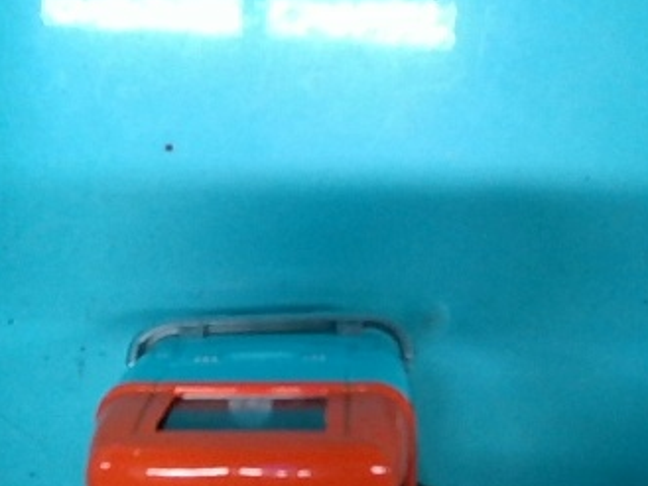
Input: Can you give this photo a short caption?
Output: Glossy orange-red object at the bottom edge
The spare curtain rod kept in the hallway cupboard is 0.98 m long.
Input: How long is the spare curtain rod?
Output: The spare curtain rod is 0.98 m long.
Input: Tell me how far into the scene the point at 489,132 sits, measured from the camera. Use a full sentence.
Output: By my estimate, the point at 489,132 is 5.7 inches from the camera.
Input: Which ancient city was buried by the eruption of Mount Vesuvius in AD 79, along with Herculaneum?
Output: Pompeii
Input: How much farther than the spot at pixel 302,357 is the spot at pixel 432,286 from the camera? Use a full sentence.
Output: The camera's distance to the spot at pixel 432,286 is greater than its distance to the spot at pixel 302,357 by 0.9 inches.
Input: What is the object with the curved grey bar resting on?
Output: A shiny blue-green surface
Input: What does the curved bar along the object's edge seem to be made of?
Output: It seems to be made of grey metal or metal-coloured plastic.
